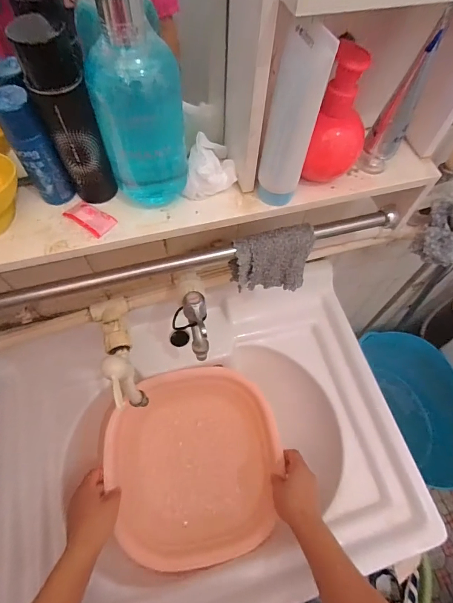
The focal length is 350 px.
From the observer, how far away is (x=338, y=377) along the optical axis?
0.61 meters

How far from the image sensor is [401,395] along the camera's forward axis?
4.538ft

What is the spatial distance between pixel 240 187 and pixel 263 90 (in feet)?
0.33

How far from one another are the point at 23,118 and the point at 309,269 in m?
0.52

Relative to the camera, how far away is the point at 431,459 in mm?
1273

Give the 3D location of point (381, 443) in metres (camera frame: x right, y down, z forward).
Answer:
(0.246, 0.226, 0.553)

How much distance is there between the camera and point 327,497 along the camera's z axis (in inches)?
21.72

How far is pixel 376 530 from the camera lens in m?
0.51

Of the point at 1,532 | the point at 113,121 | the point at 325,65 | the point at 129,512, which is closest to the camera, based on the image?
the point at 325,65

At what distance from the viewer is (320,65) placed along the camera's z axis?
224mm

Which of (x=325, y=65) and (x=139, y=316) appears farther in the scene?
(x=139, y=316)

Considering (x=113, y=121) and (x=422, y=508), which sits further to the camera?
(x=422, y=508)

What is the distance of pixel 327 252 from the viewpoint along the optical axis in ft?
1.94

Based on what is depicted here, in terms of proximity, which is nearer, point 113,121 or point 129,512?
point 113,121

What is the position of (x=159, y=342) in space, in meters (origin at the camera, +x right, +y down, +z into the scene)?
(-0.118, 0.072, 0.613)

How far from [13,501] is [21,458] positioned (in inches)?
2.33

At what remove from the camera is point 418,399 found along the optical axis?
1.31 metres

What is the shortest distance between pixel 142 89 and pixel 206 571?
2.014 feet

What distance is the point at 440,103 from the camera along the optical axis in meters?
0.34

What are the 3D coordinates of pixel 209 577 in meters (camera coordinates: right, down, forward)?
(-0.025, 0.404, 0.510)

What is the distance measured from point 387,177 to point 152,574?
2.024 feet

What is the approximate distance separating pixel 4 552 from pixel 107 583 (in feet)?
0.47

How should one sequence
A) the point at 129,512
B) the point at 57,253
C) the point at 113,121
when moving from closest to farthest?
the point at 113,121
the point at 57,253
the point at 129,512
